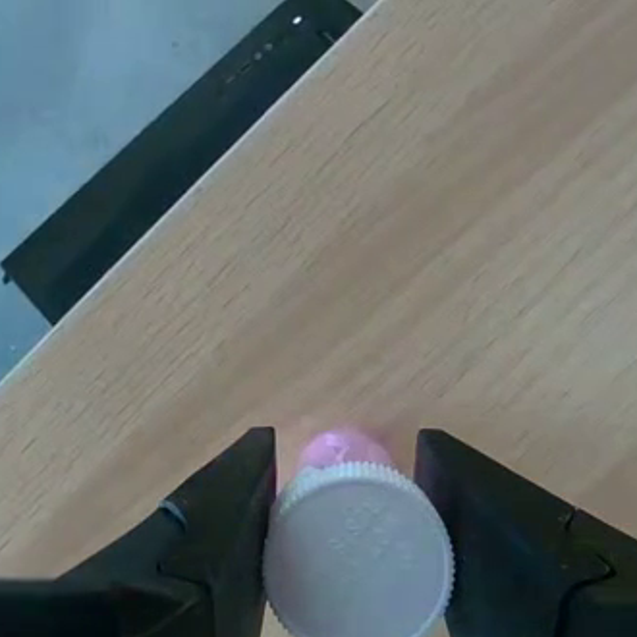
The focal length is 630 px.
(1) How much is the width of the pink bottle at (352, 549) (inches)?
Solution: 1.1 in
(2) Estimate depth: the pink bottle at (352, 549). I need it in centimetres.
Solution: 8.4 cm
